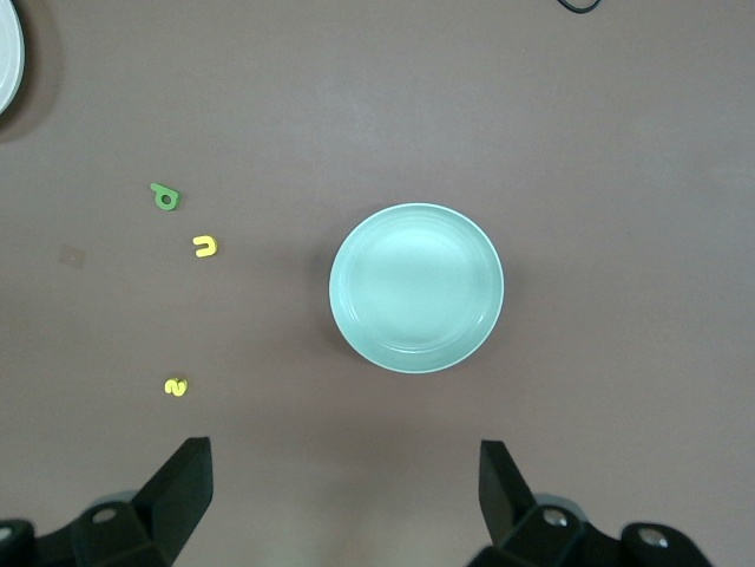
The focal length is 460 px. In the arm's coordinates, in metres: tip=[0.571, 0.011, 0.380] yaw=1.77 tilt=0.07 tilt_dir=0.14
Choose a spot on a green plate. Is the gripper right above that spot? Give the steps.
Green plate: pixel (415, 287)
Spot straight below the gripper: (369, 277)
Gap right in the image ≈ 0.054 m
Gap up in the image ≈ -0.013 m
Image right, in the arm's axes = (cos(yaw), sin(yaw)) = (cos(1.77), sin(1.77)) = (-0.198, 0.980)
Image up, in the arm's axes = (-sin(yaw), cos(yaw)) = (-0.980, -0.198)
Move = gap right * image right + gap up * image up = 0.054 * (-0.198, 0.980) + (-0.013) * (-0.980, -0.198) = (0.002, 0.055) m
Target = tip + move = (0.571, 0.011) + (0.002, 0.055) = (0.573, 0.066) m
Length of the move = sqrt(0.002^2 + 0.055^2) = 0.055 m
Lined up (within 0.02 m)? 0.055 >= 0.02, so no
